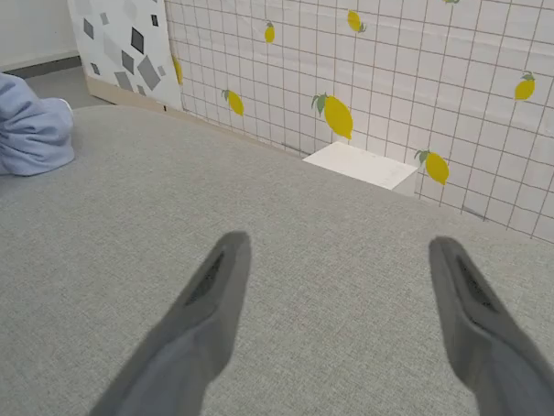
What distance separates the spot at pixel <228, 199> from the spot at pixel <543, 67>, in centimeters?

About 56.3 cm.

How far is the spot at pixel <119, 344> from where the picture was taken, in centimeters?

About 26.4 cm.

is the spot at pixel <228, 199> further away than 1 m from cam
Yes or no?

No.

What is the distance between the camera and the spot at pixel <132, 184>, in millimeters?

About 420 mm.

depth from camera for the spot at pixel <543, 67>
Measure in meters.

About 0.656 m.

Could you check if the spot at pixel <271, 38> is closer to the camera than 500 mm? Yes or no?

No.

